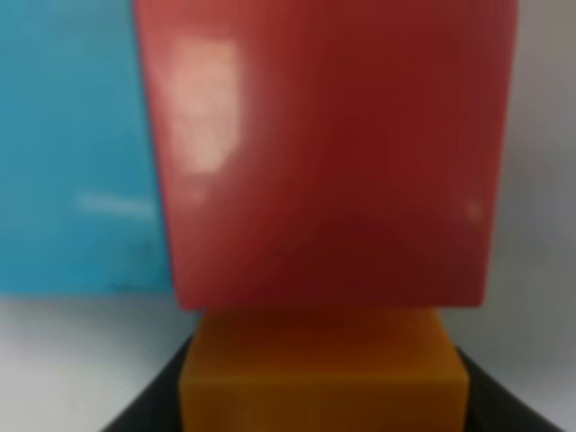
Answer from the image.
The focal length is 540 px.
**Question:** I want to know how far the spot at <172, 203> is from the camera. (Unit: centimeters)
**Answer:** 7.1 centimeters

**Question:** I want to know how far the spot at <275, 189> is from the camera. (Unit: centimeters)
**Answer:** 7.0 centimeters

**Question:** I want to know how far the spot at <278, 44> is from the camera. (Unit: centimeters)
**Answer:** 6.5 centimeters

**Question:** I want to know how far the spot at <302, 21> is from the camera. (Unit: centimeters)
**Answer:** 6.4 centimeters

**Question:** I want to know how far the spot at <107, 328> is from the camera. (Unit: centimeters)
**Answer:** 12.3 centimeters

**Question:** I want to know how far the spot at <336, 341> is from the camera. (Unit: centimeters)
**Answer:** 9.2 centimeters

